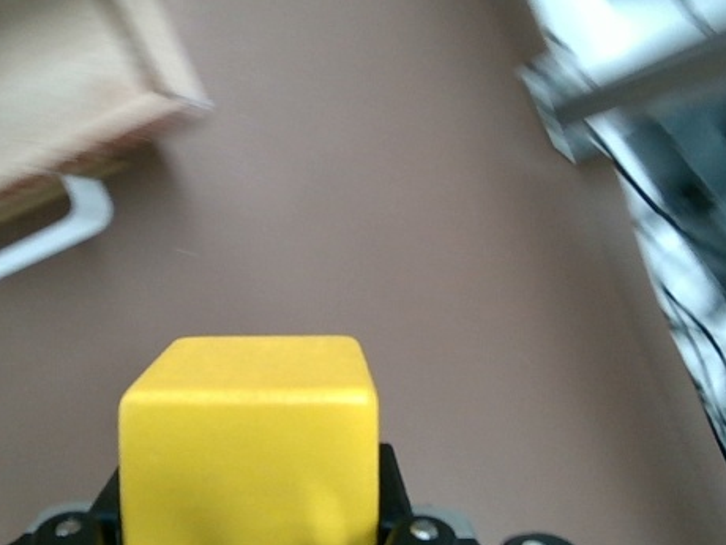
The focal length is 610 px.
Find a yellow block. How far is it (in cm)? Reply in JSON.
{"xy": [248, 433], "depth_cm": 12.4}
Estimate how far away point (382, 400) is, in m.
0.57
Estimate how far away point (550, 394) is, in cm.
60.5
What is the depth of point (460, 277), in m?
0.58
